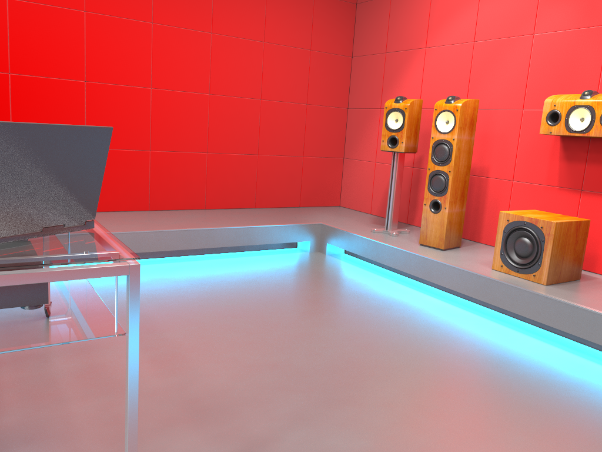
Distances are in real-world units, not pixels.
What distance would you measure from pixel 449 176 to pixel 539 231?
2.60 feet

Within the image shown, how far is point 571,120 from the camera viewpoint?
10.2 ft

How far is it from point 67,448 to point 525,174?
10.6 feet

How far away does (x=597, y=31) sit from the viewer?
3191 mm

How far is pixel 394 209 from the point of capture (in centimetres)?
410

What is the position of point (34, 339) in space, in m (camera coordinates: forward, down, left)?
(1.21, 0.26, 0.62)

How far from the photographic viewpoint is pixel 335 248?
14.4 feet

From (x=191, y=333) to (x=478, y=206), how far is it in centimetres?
248

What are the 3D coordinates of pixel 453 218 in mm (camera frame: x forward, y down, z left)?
(3619, -51, -1059)

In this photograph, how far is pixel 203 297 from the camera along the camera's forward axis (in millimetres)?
3059

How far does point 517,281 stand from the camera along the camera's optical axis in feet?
9.67

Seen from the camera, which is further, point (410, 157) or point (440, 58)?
point (410, 157)

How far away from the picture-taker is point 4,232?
1202 millimetres

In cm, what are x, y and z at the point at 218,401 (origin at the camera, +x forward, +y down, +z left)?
(192, 65, 30)

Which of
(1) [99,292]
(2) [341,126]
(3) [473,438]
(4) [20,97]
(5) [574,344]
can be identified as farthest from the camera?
(2) [341,126]

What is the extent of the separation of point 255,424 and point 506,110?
9.70ft

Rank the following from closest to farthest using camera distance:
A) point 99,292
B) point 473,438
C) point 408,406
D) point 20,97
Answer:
point 473,438, point 408,406, point 99,292, point 20,97

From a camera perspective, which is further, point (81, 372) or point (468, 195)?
point (468, 195)

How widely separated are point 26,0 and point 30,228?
312 centimetres

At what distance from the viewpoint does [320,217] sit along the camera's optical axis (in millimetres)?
4664

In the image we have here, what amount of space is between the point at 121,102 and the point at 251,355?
263 cm

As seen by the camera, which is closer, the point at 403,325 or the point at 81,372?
the point at 81,372

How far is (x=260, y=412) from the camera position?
1864 mm
